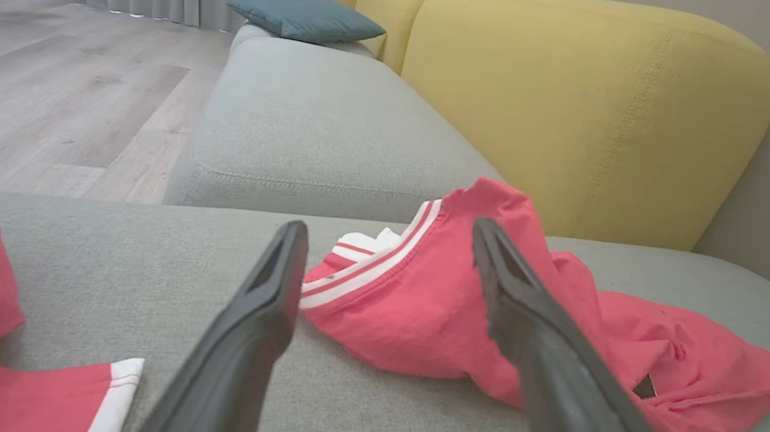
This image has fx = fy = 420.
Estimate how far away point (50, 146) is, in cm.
114.4
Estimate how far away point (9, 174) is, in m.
0.99
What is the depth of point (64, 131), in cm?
124.3
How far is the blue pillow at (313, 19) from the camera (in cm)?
166.8
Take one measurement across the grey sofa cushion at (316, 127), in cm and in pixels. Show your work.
Actual span ≈ 50.6 cm
Edges: (199, 119), (464, 139)
Apparent span = √((464 − 199)² + (139 − 119)²) = 266 px
